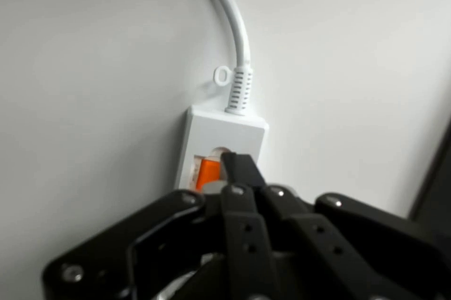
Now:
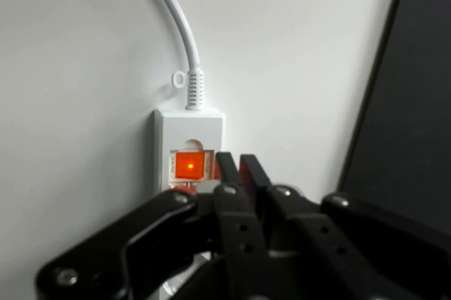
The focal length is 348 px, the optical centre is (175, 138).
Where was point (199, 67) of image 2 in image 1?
[249, 64]
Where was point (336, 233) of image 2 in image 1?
on the gripper
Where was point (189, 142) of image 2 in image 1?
[219, 150]
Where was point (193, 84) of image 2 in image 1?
[238, 84]
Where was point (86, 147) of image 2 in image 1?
[112, 142]
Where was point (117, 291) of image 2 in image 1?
on the gripper
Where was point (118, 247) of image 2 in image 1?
on the gripper
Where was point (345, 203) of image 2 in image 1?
on the gripper
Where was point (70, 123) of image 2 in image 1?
[97, 113]
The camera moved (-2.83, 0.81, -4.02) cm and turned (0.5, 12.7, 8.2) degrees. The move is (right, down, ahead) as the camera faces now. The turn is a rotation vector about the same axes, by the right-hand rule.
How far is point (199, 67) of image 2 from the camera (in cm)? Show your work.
Match in image 1: (249, 64)
Lens distortion: small
Without the rotation = (249, 64) rotated by (-0.5, -12.7, -8.2) degrees = (160, 64)
Disparity in x = 160 - 199 = -39 px
Pixels from centre = 160 - 175 = -15 px
Depth = (focal length * move right - pixels from centre * move ahead) / disparity = (348 * (-2.83) - (-15) * (-4.02)) / (-39) = (-984.84 - 60.3) / (-39) = -1045.14 / (-39) = 26.8 cm
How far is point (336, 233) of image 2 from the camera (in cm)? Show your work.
Match in image 1: it moves with the camera, so can't triangulate
Depth by eye ~ 9.6 cm
